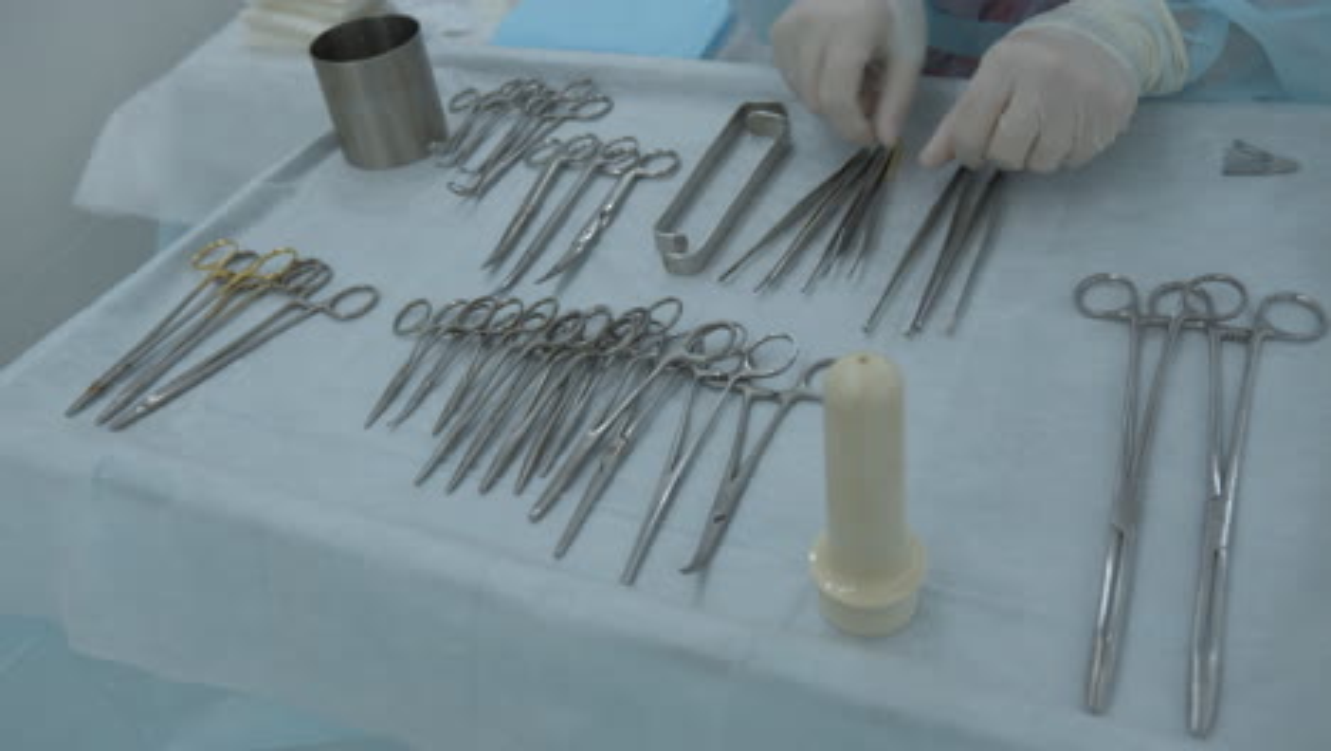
distance from camera to the stainless steel cup at <379, 89>: 114.7 centimetres
estimated depth of the surface at <399, 635>: 86.0 centimetres
measured depth of the curved forceps at <1224, 516>: 80.2 centimetres
which farther the surface at <356, 209> vs the surface at <1275, 211>: The surface at <356, 209>
